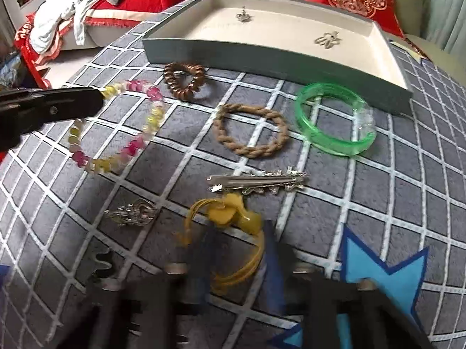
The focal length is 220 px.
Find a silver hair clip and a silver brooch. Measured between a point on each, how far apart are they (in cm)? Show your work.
Silver hair clip: at (272, 180), depth ~ 14.1 cm
Silver brooch: at (139, 213), depth ~ 13.4 cm
Difference in the image plane ~ 9.2 cm
Depth difference = 14.1 - 13.4 = 0.7 cm
Total distance = sqrt(difference in the image plane**2 + depth difference**2) = sqrt(9.2**2 + 0.7**2) = 9.2 cm
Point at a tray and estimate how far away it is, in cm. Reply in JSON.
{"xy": [196, 42], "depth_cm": 18.0}
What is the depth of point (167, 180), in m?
0.146
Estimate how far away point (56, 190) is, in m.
0.143
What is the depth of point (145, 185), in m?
0.144
